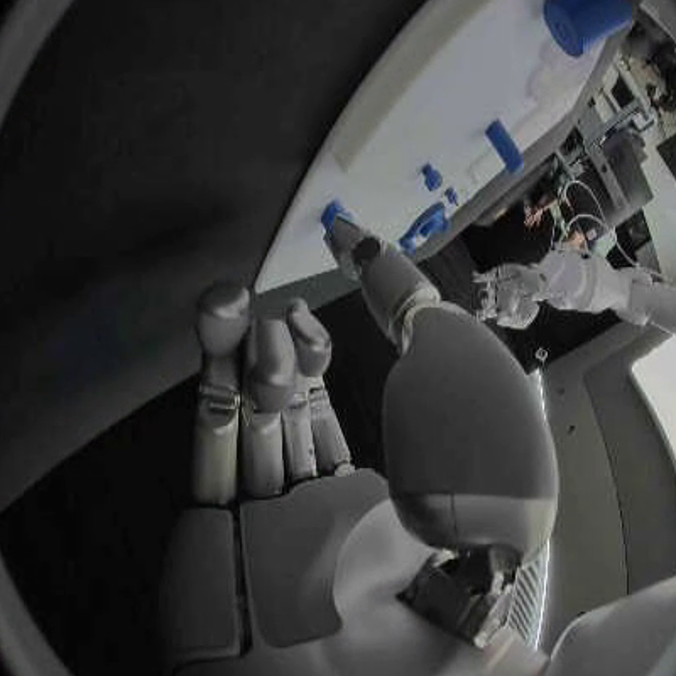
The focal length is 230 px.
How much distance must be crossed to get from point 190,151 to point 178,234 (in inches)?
1.45

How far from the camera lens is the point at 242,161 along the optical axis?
0.081 meters

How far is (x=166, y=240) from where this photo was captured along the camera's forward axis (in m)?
0.086

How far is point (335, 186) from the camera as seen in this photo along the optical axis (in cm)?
12.5

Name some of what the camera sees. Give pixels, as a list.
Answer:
- small blue peg (333, 212)

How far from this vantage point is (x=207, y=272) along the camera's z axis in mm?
127

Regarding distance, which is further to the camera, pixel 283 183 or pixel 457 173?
pixel 457 173

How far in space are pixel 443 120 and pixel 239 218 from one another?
4.75 inches

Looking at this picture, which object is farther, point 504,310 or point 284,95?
point 504,310

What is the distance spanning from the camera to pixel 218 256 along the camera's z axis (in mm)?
122

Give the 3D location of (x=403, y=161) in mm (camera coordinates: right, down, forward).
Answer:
(38, -85, 118)

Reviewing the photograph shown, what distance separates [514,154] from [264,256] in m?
0.197

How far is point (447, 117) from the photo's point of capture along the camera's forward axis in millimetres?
95

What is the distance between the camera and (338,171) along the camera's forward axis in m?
0.115

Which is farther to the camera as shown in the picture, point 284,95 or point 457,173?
point 457,173

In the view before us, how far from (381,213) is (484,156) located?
148 mm

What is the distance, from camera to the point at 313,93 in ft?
0.235

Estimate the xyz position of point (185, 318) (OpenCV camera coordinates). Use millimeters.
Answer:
(-112, -12, 147)
